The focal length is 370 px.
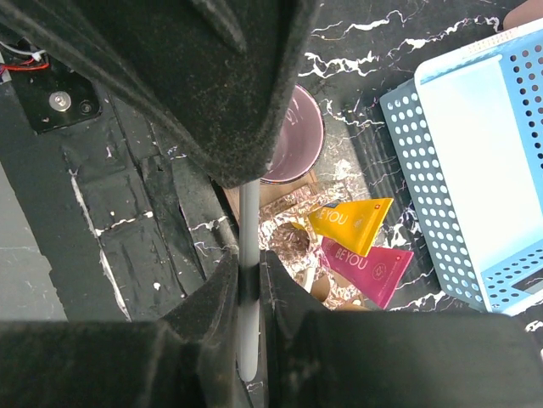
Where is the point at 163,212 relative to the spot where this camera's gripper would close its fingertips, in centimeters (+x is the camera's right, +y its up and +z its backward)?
(-11.0, 1.2, -24.8)

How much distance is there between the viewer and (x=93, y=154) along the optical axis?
37.3cm

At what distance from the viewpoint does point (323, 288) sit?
332 mm

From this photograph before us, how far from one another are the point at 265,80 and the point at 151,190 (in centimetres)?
34.9

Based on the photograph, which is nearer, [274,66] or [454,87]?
[274,66]

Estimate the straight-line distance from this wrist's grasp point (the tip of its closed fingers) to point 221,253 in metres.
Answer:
0.269

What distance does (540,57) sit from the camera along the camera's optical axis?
0.457 m

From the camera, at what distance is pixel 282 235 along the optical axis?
31.9 cm

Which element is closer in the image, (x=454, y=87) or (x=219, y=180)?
(x=219, y=180)

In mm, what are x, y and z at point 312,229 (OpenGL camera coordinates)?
(36, -23, -326)

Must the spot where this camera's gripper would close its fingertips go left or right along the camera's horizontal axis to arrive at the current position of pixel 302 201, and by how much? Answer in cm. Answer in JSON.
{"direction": "right", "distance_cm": 3.5}

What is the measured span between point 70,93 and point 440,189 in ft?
1.322

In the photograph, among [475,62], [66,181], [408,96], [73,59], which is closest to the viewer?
[73,59]

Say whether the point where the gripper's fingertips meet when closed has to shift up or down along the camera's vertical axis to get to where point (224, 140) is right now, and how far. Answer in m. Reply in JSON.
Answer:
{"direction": "up", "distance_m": 0.034}

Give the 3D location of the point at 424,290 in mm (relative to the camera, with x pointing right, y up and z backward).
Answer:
(200, -113, -487)

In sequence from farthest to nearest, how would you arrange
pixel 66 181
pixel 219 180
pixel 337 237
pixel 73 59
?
pixel 66 181 → pixel 337 237 → pixel 219 180 → pixel 73 59

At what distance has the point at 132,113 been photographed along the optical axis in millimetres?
386

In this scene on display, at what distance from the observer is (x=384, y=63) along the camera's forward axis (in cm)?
46.1

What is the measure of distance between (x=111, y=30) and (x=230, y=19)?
0.067 feet

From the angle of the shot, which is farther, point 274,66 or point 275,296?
point 275,296

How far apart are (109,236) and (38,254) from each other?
0.228 ft

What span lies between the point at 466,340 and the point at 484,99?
0.558m

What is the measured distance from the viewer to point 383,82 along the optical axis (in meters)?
0.461

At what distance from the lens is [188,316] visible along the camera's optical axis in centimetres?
8.0

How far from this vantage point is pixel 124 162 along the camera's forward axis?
0.383 metres

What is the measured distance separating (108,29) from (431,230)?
0.458 metres

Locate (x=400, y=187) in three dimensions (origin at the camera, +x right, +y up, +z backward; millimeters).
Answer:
(162, 21, -472)
